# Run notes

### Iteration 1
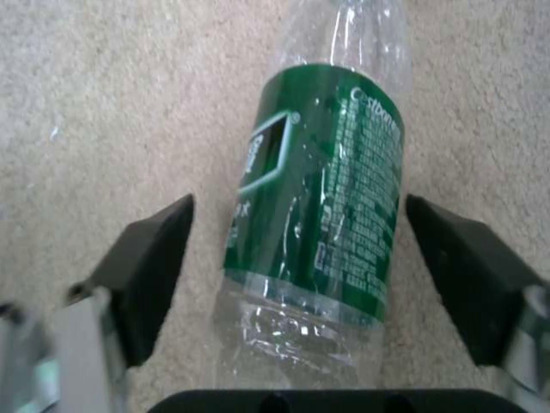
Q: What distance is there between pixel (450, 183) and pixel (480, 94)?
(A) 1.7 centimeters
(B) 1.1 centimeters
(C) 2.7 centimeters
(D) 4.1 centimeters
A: (D)

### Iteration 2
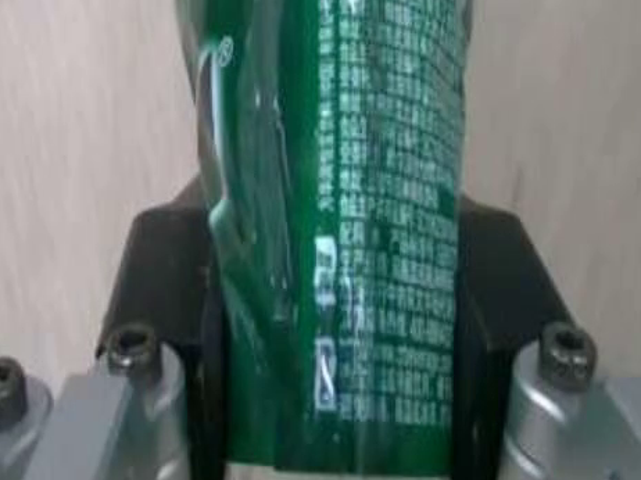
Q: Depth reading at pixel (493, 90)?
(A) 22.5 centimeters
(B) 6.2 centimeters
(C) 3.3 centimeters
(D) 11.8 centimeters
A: (A)
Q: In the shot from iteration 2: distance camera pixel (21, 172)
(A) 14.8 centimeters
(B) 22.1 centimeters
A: (B)
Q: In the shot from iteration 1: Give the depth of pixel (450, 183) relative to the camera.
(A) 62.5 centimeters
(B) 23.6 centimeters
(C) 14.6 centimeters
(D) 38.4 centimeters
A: (C)
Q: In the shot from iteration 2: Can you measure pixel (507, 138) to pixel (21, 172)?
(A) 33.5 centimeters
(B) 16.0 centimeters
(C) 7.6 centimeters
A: (B)
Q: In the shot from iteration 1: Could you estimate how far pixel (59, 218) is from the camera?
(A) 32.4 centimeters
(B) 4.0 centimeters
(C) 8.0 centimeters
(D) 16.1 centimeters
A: (D)
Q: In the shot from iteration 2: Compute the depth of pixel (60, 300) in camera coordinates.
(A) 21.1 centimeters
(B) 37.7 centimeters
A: (A)
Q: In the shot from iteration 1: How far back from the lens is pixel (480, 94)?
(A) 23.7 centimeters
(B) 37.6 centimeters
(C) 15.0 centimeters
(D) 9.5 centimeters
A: (C)
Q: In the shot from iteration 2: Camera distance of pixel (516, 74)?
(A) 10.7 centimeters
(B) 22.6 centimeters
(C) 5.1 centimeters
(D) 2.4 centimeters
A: (B)
